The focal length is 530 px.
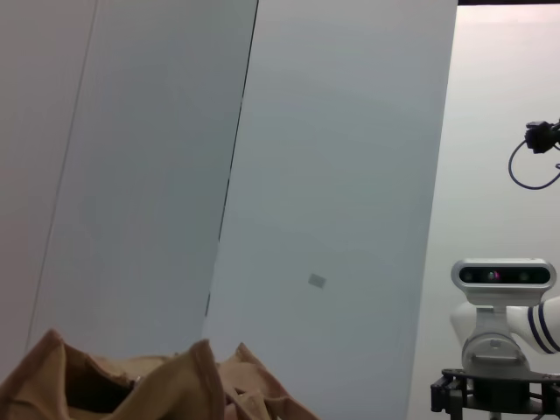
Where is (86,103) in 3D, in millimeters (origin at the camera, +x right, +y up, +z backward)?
(-228, 132, -651)

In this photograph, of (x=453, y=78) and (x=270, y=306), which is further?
(x=453, y=78)

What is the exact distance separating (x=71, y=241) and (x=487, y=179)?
4.387 feet

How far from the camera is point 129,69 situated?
71.3 cm

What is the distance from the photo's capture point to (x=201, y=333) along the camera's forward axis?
3.104ft

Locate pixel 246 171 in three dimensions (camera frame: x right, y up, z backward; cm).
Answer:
(-5.1, 7.4, -97.0)

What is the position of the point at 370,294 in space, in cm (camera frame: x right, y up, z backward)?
(16.6, -14.2, -92.0)

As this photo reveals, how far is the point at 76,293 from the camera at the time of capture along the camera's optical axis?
0.67 m

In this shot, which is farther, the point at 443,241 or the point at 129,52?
the point at 443,241

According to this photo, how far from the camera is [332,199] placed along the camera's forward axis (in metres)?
0.94

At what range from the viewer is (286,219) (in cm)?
95.4

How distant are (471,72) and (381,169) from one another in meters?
0.93

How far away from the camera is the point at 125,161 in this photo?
72.6 centimetres

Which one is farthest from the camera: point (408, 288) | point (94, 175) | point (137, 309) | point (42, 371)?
point (408, 288)

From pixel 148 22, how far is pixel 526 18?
1.38 metres

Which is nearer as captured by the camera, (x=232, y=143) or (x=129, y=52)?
(x=129, y=52)

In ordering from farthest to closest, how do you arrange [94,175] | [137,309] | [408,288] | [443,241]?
1. [443,241]
2. [408,288]
3. [137,309]
4. [94,175]

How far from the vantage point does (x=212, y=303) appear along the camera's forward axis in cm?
95.6

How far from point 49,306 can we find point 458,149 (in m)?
1.35

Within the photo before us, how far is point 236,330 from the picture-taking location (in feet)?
3.10

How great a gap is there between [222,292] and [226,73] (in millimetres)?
386

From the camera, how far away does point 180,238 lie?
33.97 inches

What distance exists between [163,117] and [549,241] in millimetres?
1289
